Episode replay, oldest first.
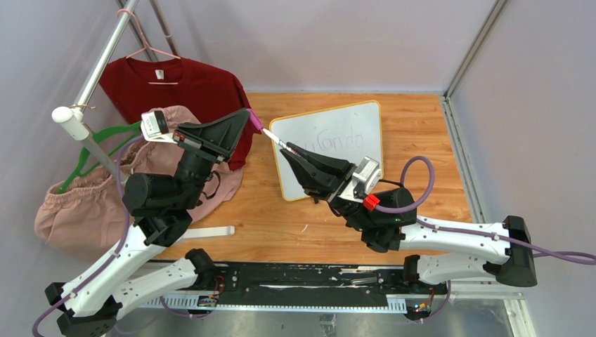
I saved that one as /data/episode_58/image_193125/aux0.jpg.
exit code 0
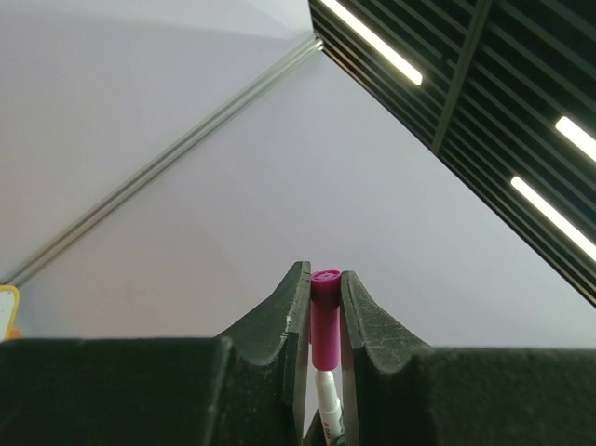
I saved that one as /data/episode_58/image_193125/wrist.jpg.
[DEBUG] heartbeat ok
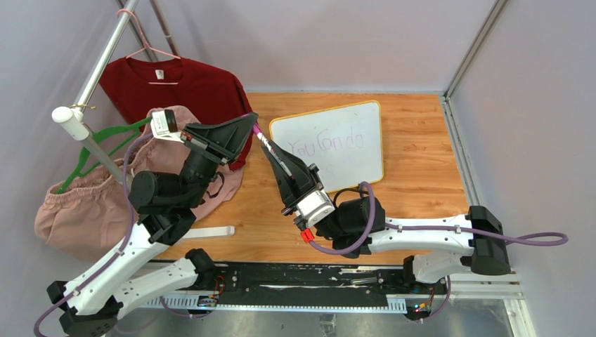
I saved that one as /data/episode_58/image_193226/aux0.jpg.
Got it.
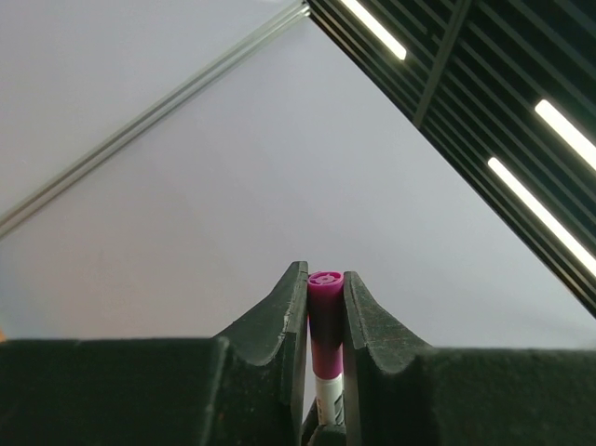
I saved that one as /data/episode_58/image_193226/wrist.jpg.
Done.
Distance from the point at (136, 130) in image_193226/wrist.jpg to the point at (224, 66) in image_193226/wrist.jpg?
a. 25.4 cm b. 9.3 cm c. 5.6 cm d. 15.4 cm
a
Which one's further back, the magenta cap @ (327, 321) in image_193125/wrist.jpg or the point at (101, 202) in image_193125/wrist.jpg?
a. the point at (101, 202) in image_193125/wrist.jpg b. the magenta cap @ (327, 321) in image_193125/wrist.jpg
a
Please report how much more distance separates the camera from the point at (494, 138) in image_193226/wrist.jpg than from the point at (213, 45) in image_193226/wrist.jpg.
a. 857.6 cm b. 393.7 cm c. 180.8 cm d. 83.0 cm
c
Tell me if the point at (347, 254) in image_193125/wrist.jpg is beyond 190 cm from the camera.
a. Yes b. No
b
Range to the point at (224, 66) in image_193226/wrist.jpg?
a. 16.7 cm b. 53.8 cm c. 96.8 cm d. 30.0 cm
c
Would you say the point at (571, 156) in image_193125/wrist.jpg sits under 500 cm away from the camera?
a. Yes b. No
a
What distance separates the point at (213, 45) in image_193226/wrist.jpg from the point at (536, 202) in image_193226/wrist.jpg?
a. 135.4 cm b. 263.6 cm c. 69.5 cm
b
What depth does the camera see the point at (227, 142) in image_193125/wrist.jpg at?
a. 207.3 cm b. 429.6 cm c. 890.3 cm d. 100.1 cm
d
